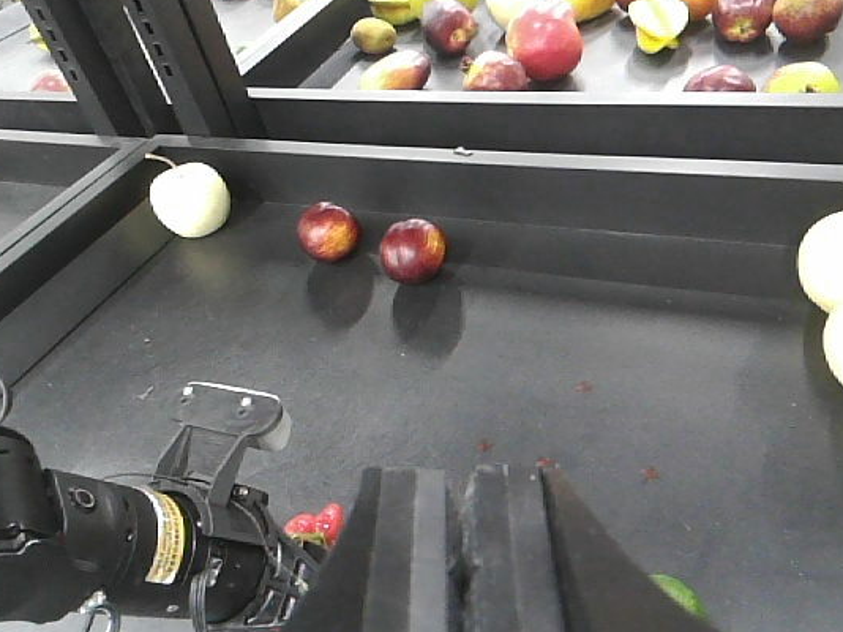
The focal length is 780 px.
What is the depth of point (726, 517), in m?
0.510
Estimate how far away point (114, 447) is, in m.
0.670
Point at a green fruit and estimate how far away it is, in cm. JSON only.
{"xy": [371, 33], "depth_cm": 117.5}
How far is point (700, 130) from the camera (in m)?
0.782
